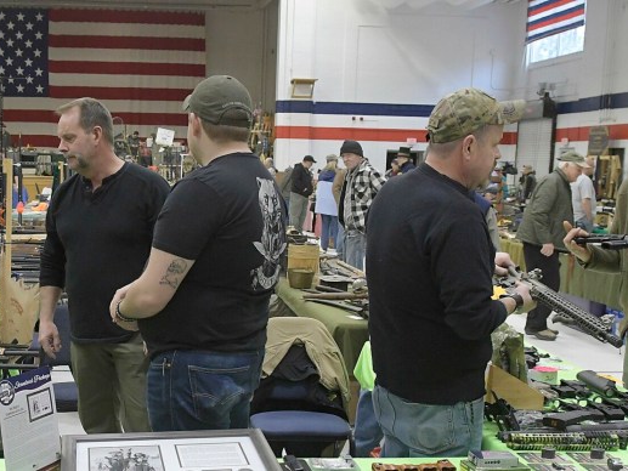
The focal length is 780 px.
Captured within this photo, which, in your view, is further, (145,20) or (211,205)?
(145,20)

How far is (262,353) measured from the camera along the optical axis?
2443mm

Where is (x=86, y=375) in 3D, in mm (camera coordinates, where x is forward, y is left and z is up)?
(2956, 884, -550)

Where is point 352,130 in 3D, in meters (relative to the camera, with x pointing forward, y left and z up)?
(15.30, -0.72, 2.02)

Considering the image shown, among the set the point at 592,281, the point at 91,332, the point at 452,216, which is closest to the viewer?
the point at 452,216

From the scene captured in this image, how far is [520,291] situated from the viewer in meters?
2.36

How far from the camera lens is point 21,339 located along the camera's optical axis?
13.3ft

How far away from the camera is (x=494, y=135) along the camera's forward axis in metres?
2.22

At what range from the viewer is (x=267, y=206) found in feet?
7.71

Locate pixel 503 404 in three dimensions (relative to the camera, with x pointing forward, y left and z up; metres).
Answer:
(2.94, -0.67, -0.61)

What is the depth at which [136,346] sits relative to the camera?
292 centimetres

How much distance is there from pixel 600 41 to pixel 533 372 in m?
11.1

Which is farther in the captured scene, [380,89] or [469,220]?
[380,89]

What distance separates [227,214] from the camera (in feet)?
7.18

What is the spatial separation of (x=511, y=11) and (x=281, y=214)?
49.3ft

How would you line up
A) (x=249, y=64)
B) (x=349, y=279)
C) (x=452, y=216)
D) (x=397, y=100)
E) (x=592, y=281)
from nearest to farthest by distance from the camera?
1. (x=452, y=216)
2. (x=349, y=279)
3. (x=592, y=281)
4. (x=397, y=100)
5. (x=249, y=64)

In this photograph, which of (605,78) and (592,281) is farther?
(605,78)

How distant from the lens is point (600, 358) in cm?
697

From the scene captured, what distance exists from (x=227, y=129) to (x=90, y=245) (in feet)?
2.90

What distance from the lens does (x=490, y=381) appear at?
3060mm

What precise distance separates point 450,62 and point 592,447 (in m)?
14.1

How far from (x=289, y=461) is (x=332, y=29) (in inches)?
538

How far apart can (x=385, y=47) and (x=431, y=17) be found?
1.14 meters
